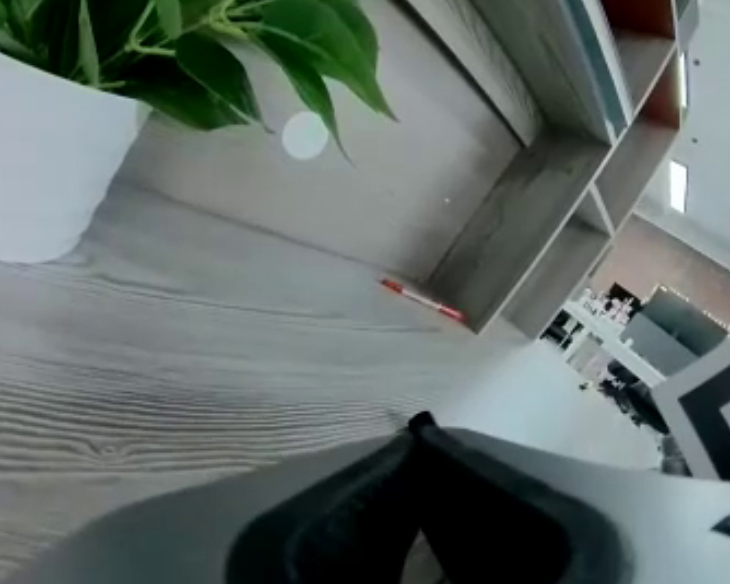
- Tell which is farther away: pixel 243,410 or pixel 457,125.
- Pixel 457,125
- Estimate depth: pixel 315,202. (in cm)
- Approximately 37.1 cm
- Looking at this photo, what's the depth of pixel 322,92? (in cm)
- Approximately 15.2 cm
- In this picture, how far from the camera is pixel 453,90? (in cm)
- Approximately 34.8 cm
- Which has more distance from the camera: pixel 484,51 or pixel 643,307?
- Pixel 643,307
